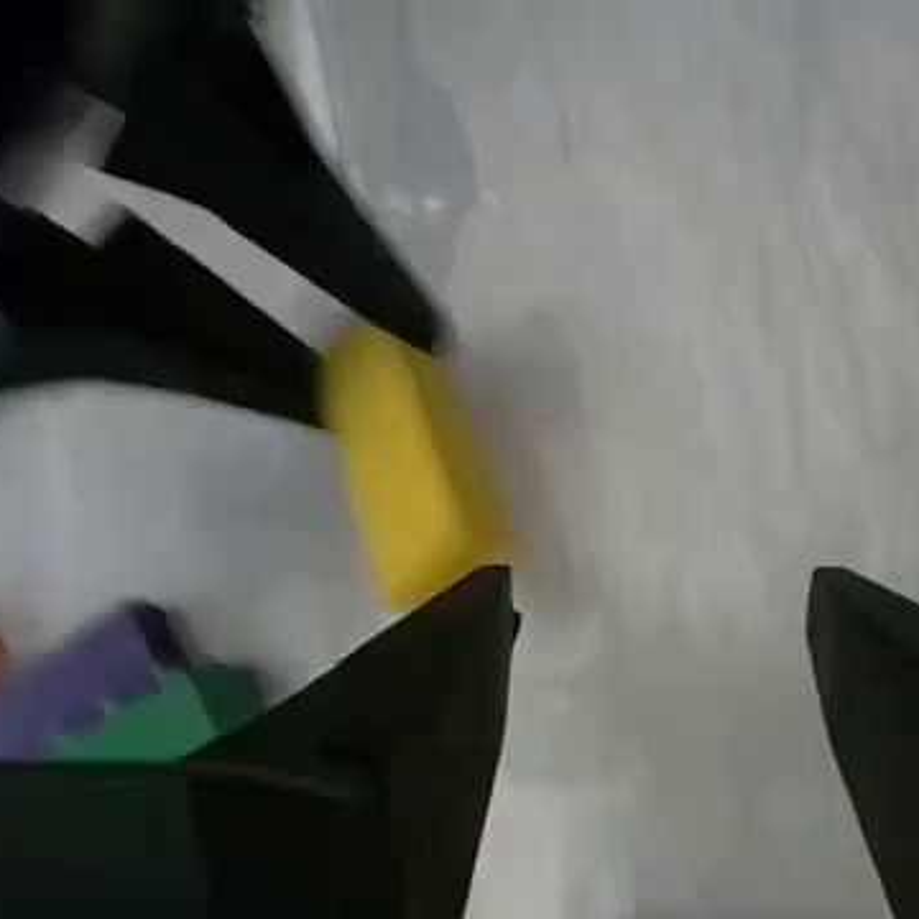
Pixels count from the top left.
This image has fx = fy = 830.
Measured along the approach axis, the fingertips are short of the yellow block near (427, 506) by 43 mm.
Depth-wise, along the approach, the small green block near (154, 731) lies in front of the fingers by 74 mm.
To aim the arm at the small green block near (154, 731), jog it 112 mm to the left and 77 mm down.
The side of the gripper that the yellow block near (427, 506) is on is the left.
